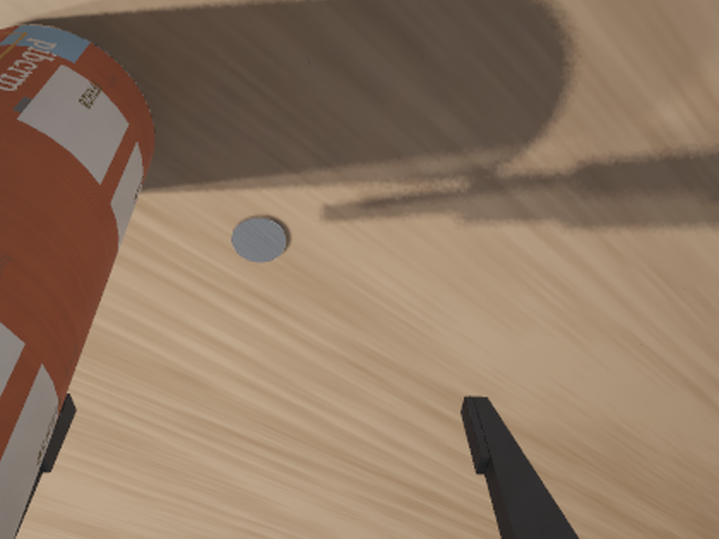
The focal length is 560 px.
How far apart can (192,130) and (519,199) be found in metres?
0.109

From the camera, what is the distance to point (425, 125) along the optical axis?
175mm

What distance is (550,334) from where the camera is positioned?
241 millimetres

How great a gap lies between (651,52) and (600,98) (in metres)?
0.016

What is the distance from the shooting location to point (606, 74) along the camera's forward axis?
172 millimetres

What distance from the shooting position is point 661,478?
1.076ft

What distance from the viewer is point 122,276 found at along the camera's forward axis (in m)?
0.199

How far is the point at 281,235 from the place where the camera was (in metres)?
0.192

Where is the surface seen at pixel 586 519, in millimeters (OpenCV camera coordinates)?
(142, 158, 355)

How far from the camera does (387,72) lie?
164mm

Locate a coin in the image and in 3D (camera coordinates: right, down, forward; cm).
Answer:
(259, 238), at (-3.5, -1.0, 19.2)

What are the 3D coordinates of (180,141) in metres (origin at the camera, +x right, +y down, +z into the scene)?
(-0.055, -0.039, 0.169)

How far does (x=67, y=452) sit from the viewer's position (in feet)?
0.866
